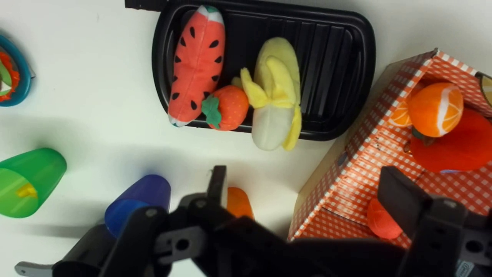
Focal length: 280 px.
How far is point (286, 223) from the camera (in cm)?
45.9
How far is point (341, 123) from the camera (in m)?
0.354
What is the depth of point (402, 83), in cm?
27.1
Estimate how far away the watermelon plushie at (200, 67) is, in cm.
31.4
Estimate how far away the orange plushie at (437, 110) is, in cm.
29.1
